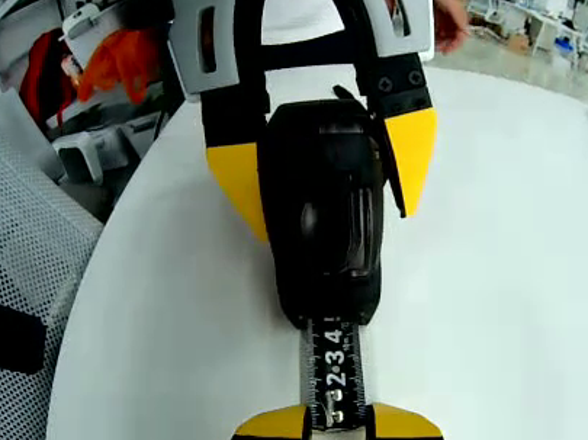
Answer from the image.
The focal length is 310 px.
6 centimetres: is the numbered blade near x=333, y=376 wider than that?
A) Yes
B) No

B)

